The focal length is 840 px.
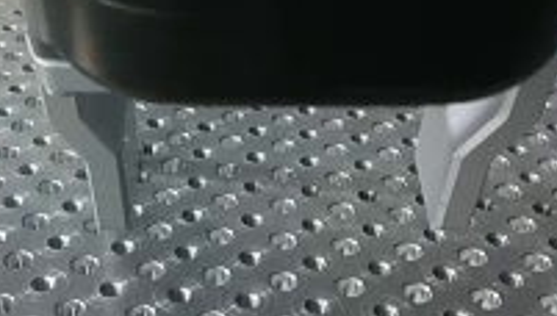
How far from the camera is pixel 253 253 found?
0.263 meters

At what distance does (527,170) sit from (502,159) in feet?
0.034

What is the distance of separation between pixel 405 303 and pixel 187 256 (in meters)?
0.067

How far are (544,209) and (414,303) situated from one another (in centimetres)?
7.6

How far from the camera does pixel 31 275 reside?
243 millimetres

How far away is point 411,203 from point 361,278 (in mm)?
47

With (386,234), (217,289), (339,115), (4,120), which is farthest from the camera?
(339,115)

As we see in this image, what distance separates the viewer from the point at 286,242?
10.59 inches

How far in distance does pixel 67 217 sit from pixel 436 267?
0.388 feet

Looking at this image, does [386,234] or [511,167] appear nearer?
[386,234]

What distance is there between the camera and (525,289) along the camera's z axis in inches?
10.23

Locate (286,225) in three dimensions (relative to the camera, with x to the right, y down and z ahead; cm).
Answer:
(0.3, 2.2, 27.7)

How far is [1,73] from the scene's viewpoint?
35.2 centimetres

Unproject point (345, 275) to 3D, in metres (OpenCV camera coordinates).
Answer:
(0.020, 0.036, 0.257)

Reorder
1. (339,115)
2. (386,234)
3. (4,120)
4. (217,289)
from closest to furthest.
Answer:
1. (217,289)
2. (386,234)
3. (4,120)
4. (339,115)

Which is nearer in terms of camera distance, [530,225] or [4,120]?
[530,225]

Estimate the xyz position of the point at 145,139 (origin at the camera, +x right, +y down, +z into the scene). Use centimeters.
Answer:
(-5.0, -0.7, 31.5)

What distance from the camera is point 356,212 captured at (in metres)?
0.286

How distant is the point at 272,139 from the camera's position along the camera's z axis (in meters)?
0.323

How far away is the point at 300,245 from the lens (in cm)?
26.9

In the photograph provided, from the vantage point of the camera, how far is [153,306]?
0.238 metres

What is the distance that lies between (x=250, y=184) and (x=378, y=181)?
0.152 ft

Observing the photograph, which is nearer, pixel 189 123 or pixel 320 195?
pixel 320 195
